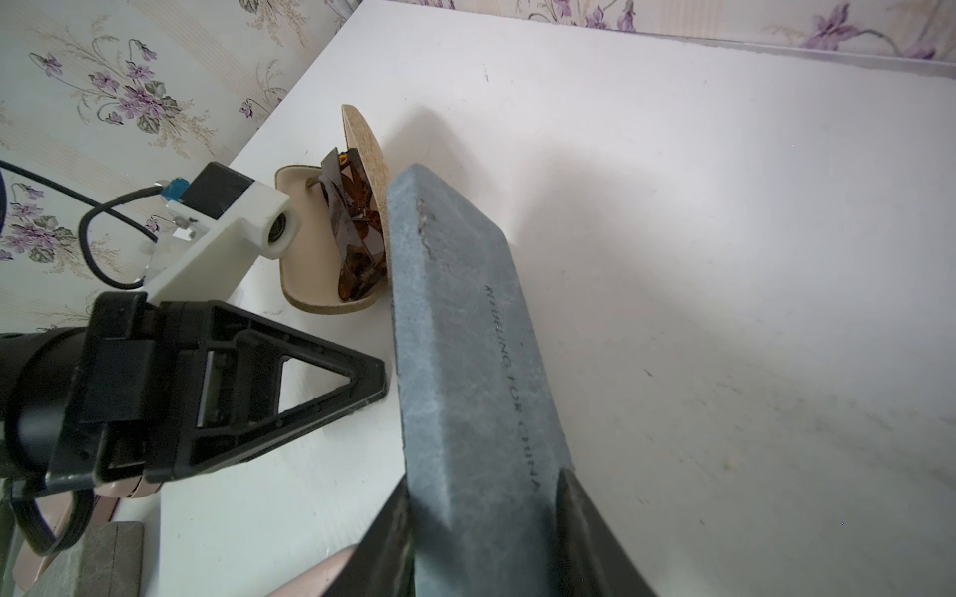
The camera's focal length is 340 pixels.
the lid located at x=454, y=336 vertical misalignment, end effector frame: 30 mm up
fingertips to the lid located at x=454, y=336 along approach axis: 27 mm
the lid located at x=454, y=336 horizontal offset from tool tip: 8 mm left
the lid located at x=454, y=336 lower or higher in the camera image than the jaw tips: higher
